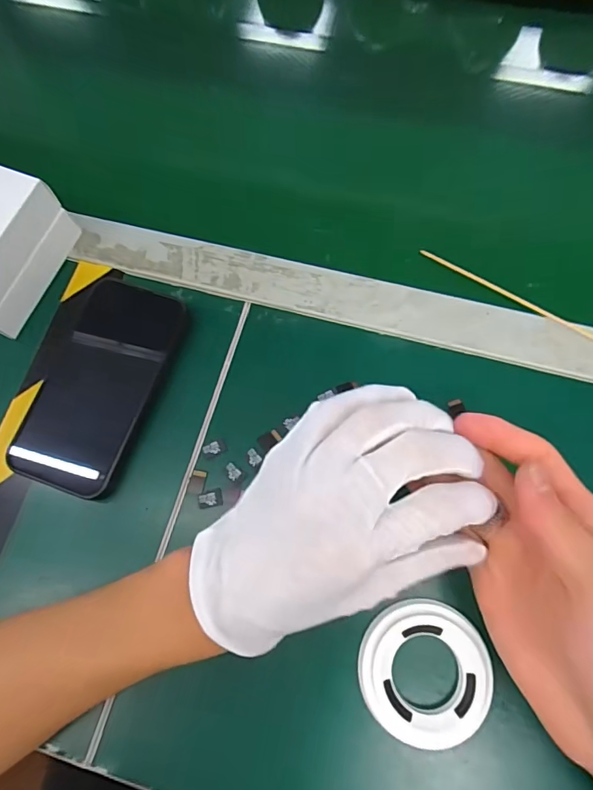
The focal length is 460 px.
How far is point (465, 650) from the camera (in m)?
0.255
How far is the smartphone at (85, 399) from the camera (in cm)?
31.7
